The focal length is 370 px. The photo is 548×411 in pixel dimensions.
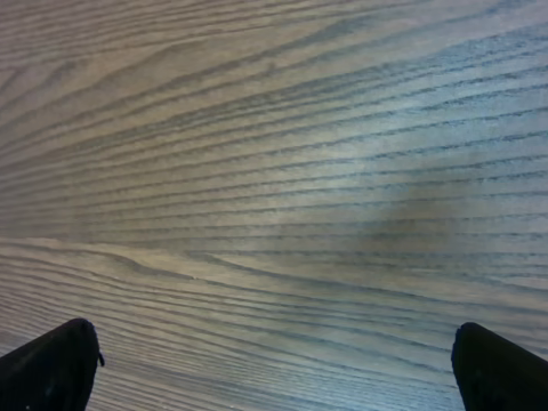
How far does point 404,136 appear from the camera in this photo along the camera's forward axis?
0.17 meters

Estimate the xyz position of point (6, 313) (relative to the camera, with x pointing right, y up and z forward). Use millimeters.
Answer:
(-198, -80, 275)

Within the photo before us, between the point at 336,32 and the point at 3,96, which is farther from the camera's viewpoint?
the point at 3,96

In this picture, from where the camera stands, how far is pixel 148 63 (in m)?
0.22

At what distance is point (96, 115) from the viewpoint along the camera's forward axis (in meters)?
0.23

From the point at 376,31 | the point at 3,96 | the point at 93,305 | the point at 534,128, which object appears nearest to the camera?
the point at 534,128

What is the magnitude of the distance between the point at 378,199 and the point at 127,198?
0.15 metres

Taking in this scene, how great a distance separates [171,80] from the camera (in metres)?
0.21

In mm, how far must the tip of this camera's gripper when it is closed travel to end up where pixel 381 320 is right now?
99

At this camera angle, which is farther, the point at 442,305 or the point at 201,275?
the point at 201,275

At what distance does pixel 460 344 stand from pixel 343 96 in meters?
0.12

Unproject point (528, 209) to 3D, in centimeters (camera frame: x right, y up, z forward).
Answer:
(10.6, -0.2, 15.3)

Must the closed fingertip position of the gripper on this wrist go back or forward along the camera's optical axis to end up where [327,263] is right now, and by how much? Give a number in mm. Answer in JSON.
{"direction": "forward", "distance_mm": 90}

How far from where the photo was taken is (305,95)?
18.5 centimetres

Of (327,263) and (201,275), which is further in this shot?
(201,275)

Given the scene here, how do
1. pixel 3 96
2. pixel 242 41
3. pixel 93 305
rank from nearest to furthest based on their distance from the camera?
pixel 242 41 → pixel 93 305 → pixel 3 96

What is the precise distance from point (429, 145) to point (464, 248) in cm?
4.8

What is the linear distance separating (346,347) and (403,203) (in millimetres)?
76

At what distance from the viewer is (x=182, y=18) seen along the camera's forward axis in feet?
0.68

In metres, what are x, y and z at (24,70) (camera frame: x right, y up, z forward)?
(-0.172, 0.094, 0.255)

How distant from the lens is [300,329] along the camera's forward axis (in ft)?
0.63

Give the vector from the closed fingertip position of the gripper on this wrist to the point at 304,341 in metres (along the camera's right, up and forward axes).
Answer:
(0.015, -0.036, 0.096)

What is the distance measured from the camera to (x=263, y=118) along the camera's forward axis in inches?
7.61

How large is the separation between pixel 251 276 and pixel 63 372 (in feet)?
0.41

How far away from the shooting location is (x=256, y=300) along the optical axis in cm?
20.0

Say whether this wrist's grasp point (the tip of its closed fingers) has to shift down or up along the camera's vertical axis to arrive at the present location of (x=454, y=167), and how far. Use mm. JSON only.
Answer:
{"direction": "up", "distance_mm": 51}

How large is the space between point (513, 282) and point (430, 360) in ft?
0.17
